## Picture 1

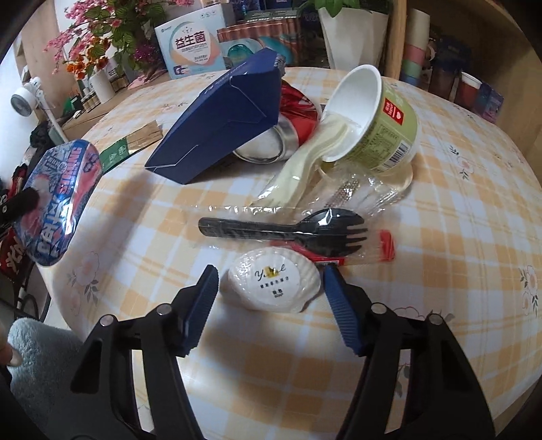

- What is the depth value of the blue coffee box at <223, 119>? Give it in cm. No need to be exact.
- Somewhere near 12 cm.
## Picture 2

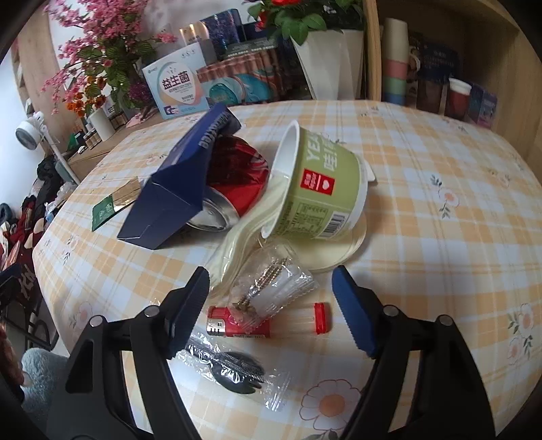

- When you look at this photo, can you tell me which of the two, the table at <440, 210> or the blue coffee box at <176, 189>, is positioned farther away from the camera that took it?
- The table is farther.
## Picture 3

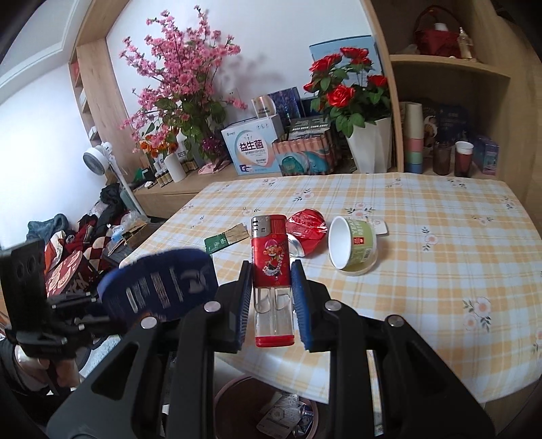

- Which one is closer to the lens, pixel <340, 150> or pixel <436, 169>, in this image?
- The nearer one is pixel <436, 169>.
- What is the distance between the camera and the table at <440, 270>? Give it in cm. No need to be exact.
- Approximately 26 cm.
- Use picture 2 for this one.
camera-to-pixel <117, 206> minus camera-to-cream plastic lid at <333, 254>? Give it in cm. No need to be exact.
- It's 11 cm deeper.
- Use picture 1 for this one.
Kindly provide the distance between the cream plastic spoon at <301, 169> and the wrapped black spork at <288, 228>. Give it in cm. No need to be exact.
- It comes to 4 cm.
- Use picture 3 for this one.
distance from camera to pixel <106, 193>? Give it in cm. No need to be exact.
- It's about 153 cm away.
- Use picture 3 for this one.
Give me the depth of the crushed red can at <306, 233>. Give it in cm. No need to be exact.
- Approximately 40 cm.
